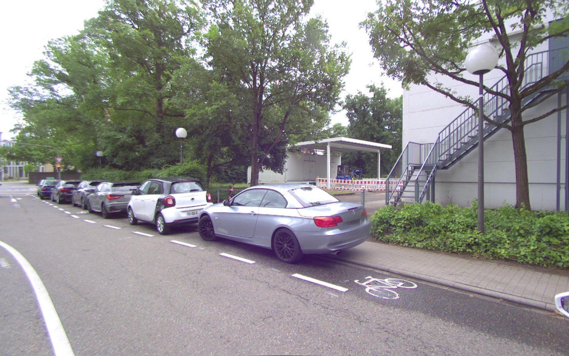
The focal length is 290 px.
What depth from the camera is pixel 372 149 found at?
129 ft

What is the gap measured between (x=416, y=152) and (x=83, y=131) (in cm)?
2889

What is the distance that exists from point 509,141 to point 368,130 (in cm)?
3251

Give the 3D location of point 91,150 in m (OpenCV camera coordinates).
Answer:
(-18.86, -2.77, 28.14)

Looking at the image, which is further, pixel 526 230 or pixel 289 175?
pixel 289 175

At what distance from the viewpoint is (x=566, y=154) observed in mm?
9601

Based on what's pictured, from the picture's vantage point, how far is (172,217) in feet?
26.1

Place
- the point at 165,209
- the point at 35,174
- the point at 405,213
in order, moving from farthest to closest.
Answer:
the point at 35,174, the point at 165,209, the point at 405,213

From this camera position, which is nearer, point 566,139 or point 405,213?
point 405,213

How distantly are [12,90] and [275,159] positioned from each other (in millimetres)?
25250

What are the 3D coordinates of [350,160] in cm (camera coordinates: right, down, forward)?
(1056, -316, 4833)

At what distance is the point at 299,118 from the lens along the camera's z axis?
18.5m

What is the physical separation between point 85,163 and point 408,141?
29.3 meters

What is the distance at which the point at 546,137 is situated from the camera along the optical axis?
9.93m

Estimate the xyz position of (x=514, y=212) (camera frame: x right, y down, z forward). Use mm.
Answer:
(5360, 722, 6869)

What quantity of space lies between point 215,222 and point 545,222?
6.45 meters

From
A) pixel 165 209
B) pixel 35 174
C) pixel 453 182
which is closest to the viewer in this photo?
pixel 165 209

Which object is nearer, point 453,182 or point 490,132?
point 490,132

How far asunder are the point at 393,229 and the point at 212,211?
4.36 meters

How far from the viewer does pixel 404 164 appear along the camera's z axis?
11.8 metres

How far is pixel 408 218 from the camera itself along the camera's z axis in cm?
685

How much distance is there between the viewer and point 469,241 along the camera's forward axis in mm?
5827

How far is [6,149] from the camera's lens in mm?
58607
